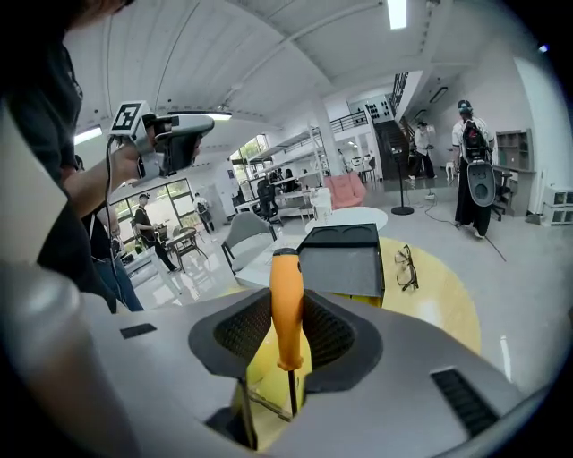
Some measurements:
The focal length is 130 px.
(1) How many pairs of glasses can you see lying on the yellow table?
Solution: One pair.
(2) What is the true 3D distance from the point at (225, 248) to the box at (338, 261) (millimetres)? A rough figure will do.
Solution: 1172 mm
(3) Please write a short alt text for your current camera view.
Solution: A gripper holds an orange-handled tool near a yellow round table in a busy open workspace.
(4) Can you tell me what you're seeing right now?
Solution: I'm looking out over a large, bright indoor space with tables, chairs and several people, while a tool with an orange handle is held between dark gripper jaws in front of me.
(5) does the point at (347, 181) sit closer to the lens than the point at (375, 234) does
Answer yes or no.
Solution: No
